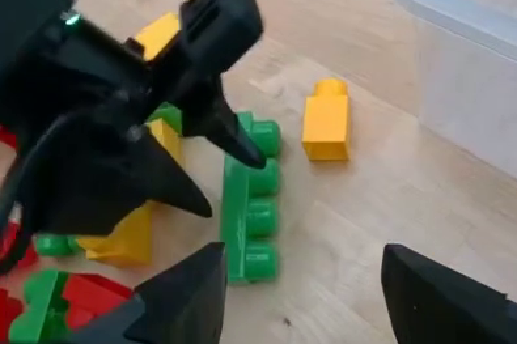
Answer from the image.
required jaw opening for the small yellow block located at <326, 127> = 0.032 meters
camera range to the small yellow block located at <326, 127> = 0.299 meters
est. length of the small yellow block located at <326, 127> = 0.060 meters
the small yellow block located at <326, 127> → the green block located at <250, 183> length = 0.068 meters
